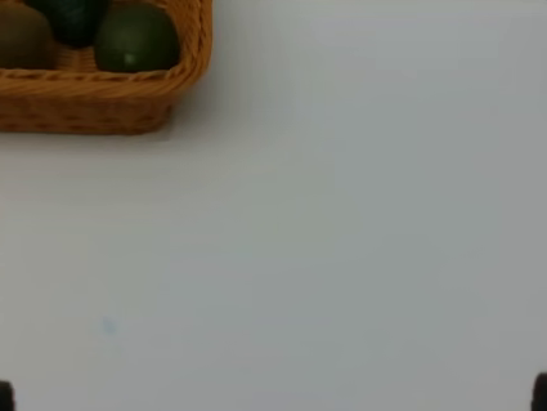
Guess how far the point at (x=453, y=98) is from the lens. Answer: 61.3 centimetres.
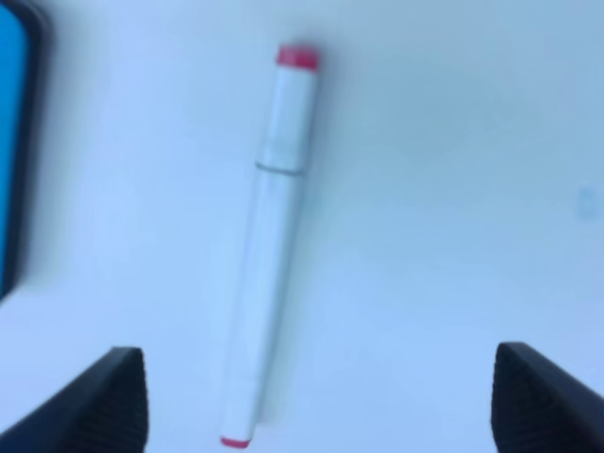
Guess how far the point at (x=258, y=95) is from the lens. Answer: 20.8 centimetres.
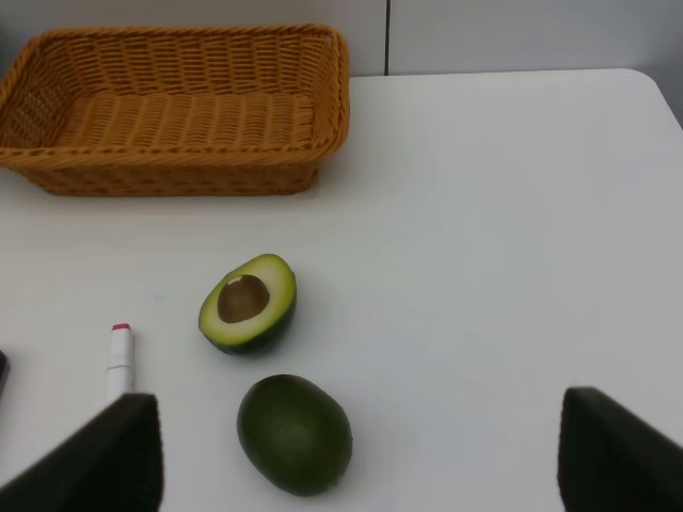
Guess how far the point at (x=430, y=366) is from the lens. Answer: 44.9 centimetres.
